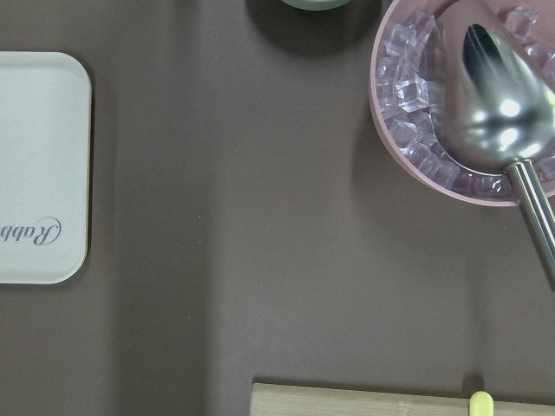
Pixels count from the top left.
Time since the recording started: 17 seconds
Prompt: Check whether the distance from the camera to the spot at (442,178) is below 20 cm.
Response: nope

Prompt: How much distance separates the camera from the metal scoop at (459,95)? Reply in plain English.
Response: The metal scoop at (459,95) has a depth from the camera of 31.6 cm.

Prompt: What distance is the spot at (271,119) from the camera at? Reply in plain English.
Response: Along the camera's viewing axis, the spot at (271,119) is 40.1 cm out.

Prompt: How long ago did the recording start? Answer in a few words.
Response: 17 seconds ago

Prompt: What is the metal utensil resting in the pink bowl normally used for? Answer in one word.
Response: Scooping

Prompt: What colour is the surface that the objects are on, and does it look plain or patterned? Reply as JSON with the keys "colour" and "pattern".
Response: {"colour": "grey", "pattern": "plain"}

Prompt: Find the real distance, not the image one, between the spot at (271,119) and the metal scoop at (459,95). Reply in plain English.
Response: The distance from the spot at (271,119) to the metal scoop at (459,95) is 17.2 cm.

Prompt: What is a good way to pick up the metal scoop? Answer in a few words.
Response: Grip it by its handle

